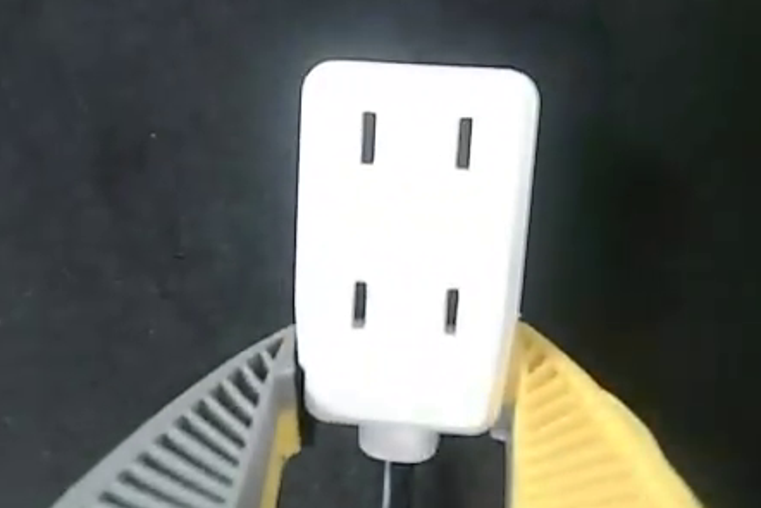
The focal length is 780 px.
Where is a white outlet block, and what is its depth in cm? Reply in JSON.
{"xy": [415, 241], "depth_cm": 10.3}
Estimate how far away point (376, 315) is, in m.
0.106
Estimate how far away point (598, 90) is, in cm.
12.9
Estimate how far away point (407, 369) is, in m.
0.107
